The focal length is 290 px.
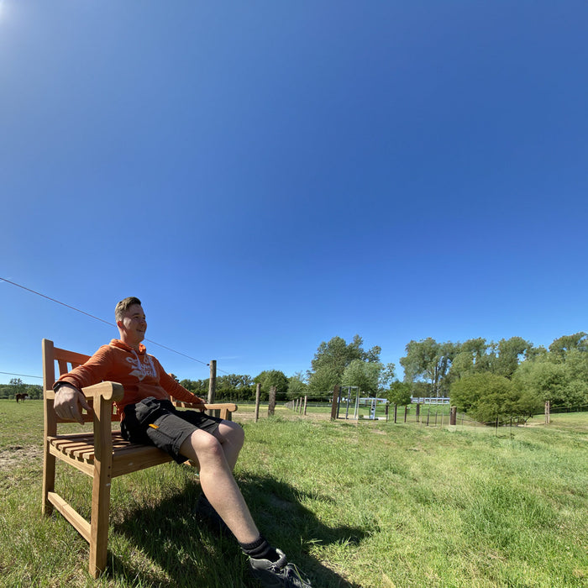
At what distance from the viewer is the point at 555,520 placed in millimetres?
2131

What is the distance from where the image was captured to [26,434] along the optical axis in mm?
4805

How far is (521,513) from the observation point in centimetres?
215

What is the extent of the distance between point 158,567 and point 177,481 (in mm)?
1040

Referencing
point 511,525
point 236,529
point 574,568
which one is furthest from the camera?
point 511,525

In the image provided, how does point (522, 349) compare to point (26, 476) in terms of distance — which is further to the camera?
point (522, 349)

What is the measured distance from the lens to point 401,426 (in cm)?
1116

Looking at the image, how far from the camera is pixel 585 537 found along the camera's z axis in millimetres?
1896

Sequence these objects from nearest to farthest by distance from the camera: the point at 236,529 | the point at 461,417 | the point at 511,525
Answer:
the point at 236,529
the point at 511,525
the point at 461,417

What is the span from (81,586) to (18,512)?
923 mm

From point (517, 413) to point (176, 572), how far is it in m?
19.2

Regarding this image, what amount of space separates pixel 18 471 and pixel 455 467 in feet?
15.4

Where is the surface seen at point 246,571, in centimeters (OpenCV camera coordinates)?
(-22, 130, 136)

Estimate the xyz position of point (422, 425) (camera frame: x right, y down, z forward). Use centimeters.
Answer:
(602, 613, 1357)

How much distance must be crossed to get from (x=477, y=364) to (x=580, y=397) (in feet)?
63.5

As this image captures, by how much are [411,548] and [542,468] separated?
3.61m

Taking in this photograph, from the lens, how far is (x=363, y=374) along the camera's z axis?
4400cm

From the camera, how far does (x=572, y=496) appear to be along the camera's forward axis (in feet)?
8.92

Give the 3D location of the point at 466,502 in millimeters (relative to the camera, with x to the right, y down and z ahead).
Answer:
(1389, 1679, 2340)

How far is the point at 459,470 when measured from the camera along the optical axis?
11.4 ft

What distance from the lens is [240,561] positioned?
1398mm

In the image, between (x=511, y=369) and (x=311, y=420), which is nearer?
(x=311, y=420)
